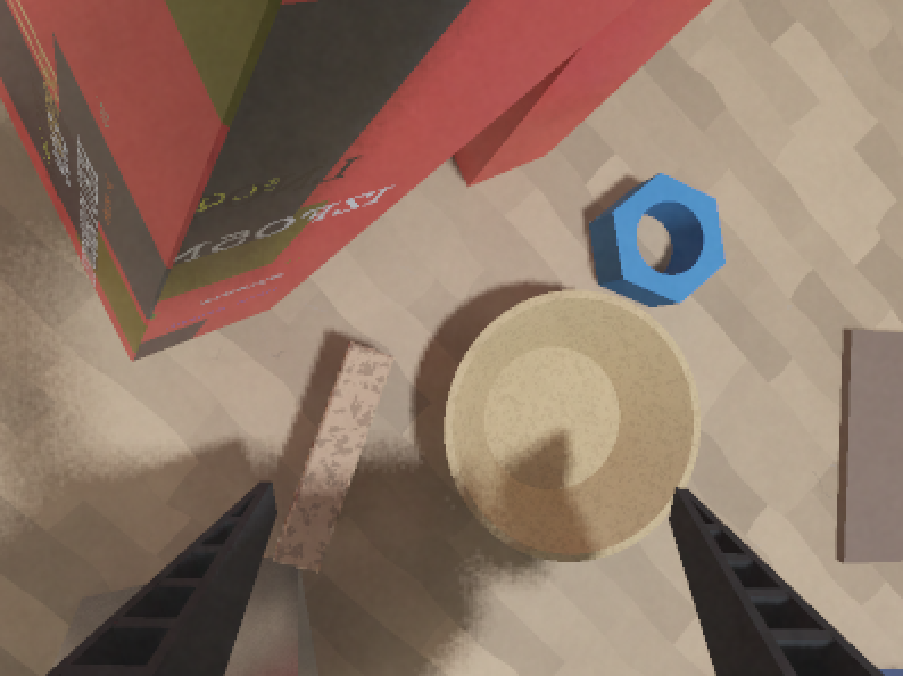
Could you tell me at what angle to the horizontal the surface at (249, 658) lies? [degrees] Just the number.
69

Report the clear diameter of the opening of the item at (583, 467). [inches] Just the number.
3.1

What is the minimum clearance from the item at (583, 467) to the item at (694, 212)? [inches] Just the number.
0.5

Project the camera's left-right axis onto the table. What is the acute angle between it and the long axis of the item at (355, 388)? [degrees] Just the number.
71

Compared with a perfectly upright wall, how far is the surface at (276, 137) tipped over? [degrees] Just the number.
0

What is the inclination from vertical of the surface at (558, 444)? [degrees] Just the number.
90

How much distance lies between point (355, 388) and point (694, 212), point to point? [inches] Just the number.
5.0

